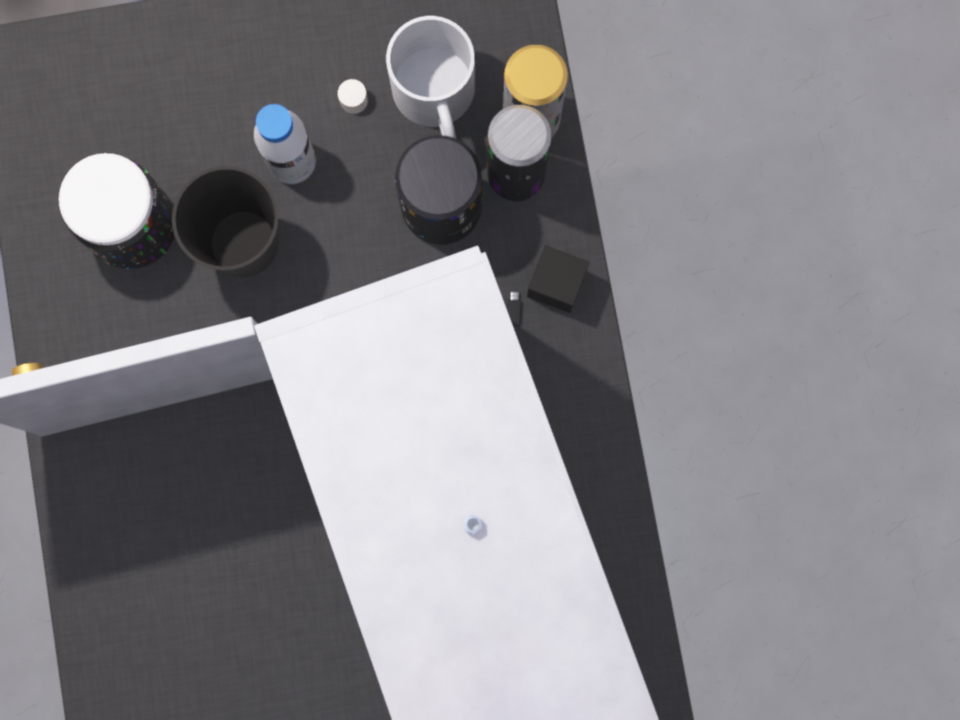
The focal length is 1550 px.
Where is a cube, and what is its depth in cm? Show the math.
Position in the image: (557, 279)
Opposite edges: (547, 304), (567, 253)
Size in pixels = √((567 − 547)² + (304 − 253)²) = 55 px
Actual size ≈ 4.9 cm
Distance from the camera = focal length × actual size ÷ size in pixels = 1550 × 4.9 ÷ 55 = 138.1 cm
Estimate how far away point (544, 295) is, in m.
1.377
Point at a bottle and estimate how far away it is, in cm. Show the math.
Position in the image: (284, 144)
Opposite edges: (262, 154), (306, 132)
Size in pixels = √((306 − 262)² + (154 − 132)²) = 49 px
Actual size ≈ 4.3 cm
Distance from the camera = focal length × actual size ÷ size in pixels = 1550 × 4.3 ÷ 49 = 136.0 cm
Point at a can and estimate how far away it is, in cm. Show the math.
Position in the image: (439, 189)
Opposite edges: (397, 190), (481, 190)
Size in pixels = 481 − 397 = 84 px
Actual size ≈ 7.1 cm
Distance from the camera = focal length × actual size ÷ size in pixels = 1550 × 7.1 ÷ 84 = 131.0 cm
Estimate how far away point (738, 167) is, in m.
2.363
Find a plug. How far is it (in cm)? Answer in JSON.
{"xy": [514, 308], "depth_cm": 141.0}
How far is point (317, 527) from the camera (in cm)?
138.9
